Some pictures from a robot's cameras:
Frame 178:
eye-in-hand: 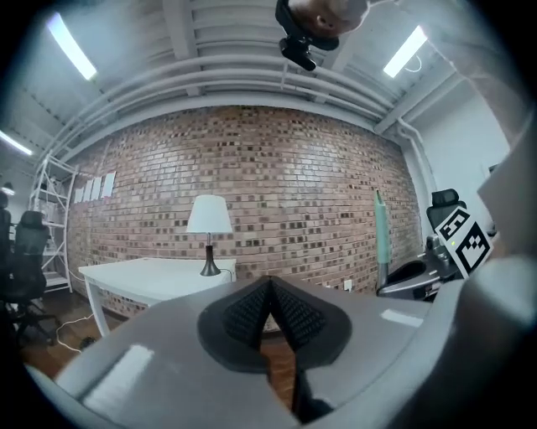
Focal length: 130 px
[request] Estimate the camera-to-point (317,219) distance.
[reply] 41.6 in, roughly.
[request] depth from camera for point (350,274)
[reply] 40.1 in.
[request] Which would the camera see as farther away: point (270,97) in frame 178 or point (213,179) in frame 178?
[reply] Point (270,97) in frame 178 is the more distant one.
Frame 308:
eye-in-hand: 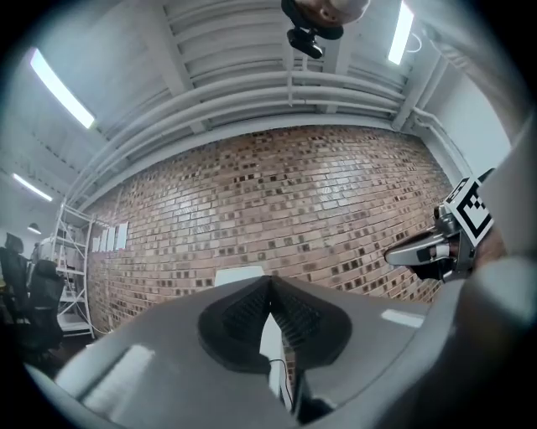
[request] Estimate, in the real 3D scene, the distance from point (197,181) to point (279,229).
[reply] It's about 31.9 in.
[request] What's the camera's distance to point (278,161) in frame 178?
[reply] About 43.2 in.
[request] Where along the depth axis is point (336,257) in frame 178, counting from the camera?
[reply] Looks like 40.5 in.
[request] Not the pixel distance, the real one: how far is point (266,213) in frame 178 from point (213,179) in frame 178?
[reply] It comes to 20.5 in.
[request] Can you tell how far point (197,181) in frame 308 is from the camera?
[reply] I'd say 39.2 in.
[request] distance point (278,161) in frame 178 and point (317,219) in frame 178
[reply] Around 24.8 in.
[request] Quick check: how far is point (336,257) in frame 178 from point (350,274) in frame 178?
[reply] Roughly 10.1 in.
